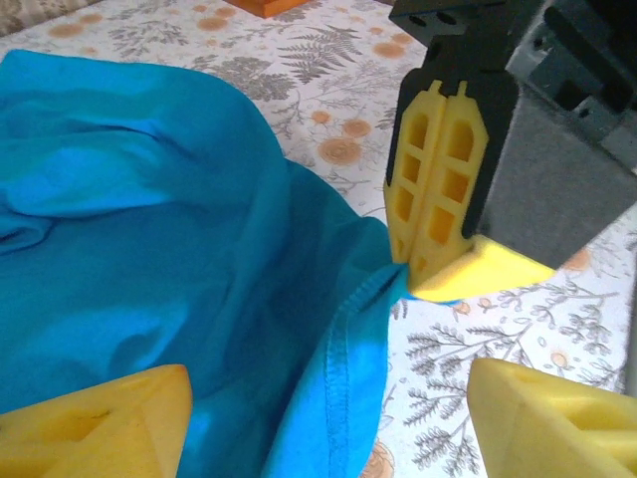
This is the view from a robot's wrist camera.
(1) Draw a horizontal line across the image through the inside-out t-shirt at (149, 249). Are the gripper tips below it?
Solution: Yes
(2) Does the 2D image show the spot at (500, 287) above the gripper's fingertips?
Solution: Yes
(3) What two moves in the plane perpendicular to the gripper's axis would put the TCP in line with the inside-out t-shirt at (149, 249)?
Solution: Left: 11.9 cm / down: 4.8 cm
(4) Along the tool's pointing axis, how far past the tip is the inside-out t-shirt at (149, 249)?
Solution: 16.2 cm
